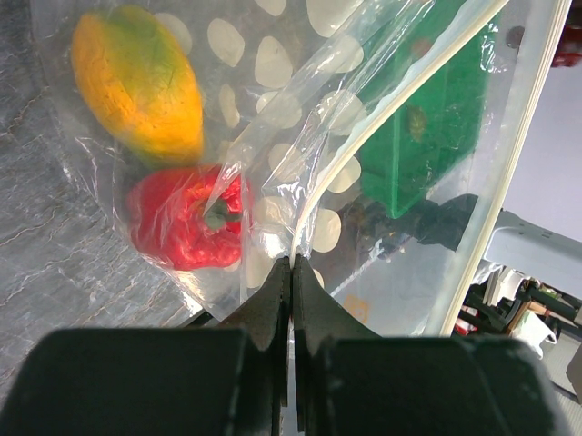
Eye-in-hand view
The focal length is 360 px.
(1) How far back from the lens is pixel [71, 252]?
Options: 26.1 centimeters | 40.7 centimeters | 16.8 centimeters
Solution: 26.1 centimeters
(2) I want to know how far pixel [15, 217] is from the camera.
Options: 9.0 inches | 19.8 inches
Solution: 9.0 inches
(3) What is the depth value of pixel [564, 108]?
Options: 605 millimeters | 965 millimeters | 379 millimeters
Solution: 605 millimeters
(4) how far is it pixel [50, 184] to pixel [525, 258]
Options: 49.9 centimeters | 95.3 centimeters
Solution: 49.9 centimeters
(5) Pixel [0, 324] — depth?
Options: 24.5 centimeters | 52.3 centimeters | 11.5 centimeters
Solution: 24.5 centimeters
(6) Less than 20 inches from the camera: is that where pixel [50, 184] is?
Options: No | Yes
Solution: Yes
